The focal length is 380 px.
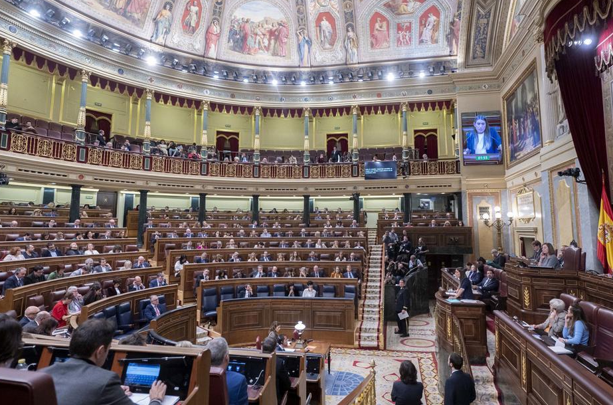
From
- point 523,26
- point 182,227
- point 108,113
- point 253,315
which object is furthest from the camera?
point 108,113

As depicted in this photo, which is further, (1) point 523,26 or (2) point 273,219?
(2) point 273,219

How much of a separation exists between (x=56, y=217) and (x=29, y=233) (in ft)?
12.4

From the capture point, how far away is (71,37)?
48.3 ft

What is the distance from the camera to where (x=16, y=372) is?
132 cm

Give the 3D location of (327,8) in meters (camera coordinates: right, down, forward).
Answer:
(1.10, -9.80, 19.05)

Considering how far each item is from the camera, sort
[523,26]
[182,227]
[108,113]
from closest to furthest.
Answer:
1. [523,26]
2. [182,227]
3. [108,113]

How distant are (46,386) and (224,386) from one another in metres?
1.59

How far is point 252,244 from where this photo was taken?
13.5 meters

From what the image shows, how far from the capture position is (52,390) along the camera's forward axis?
1.35 meters

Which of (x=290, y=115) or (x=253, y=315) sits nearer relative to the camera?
(x=253, y=315)

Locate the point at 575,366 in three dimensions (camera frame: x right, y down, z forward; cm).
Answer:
(208, 127, 290)

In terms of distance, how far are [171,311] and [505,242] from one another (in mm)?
12296

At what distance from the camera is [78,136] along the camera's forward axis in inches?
584

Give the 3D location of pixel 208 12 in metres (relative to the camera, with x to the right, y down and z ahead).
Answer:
(-4.68, -9.16, 18.48)

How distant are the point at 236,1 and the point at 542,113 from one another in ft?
49.6

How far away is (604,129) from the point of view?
23.6 ft

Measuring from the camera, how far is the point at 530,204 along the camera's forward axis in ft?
39.1

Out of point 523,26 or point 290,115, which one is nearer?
point 523,26

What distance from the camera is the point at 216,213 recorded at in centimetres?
1936

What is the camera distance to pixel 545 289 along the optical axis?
6.17 meters

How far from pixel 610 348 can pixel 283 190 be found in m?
15.8

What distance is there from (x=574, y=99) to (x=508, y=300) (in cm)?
431
